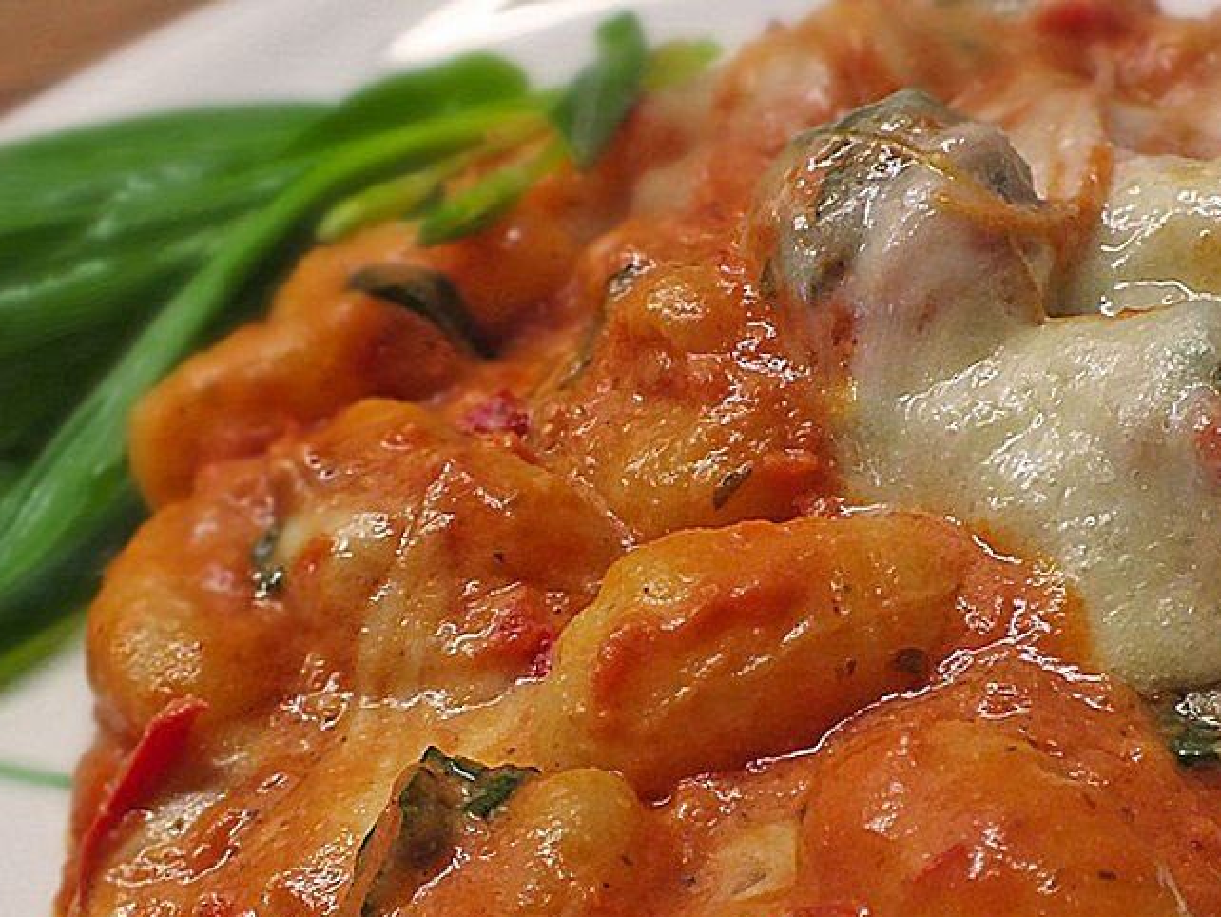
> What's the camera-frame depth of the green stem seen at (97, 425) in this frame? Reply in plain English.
About 26.0 cm from the camera.
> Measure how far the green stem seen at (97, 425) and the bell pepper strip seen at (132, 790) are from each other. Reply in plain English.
About 6.2 cm.
